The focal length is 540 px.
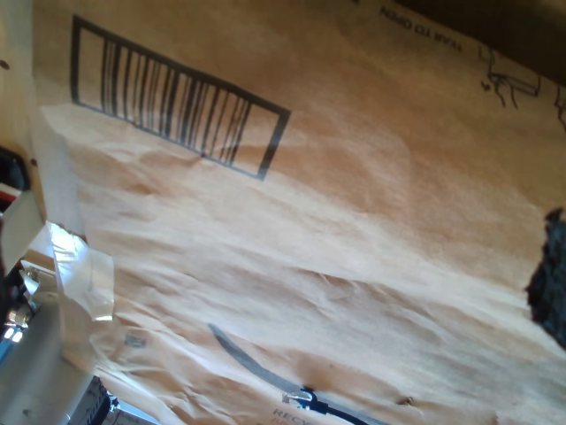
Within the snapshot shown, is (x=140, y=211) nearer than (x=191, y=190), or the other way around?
(x=191, y=190)

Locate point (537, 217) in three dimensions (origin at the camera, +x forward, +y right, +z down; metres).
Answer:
(0.181, 0.085, 0.000)

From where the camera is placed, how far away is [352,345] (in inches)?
13.57

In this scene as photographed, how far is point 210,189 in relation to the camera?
22.3 cm

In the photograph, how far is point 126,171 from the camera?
233 millimetres

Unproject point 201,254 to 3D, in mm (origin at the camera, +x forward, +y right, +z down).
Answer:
(311, -46, 22)

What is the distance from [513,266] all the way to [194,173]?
12.6cm

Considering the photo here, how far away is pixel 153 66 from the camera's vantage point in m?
0.165

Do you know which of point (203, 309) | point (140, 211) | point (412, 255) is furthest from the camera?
point (203, 309)

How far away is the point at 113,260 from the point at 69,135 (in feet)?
0.531

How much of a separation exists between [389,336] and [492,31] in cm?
17.5

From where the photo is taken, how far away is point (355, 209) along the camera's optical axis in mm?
201

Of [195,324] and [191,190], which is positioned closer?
[191,190]

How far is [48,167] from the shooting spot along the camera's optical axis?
305 millimetres

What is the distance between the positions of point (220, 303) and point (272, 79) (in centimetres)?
22.3

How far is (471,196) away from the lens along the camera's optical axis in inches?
7.12

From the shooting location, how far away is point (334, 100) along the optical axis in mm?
162

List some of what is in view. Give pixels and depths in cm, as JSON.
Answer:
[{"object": "barcode", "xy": [178, 98], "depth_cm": 17.2}, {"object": "small plug", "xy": [305, 399], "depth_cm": 44.2}]
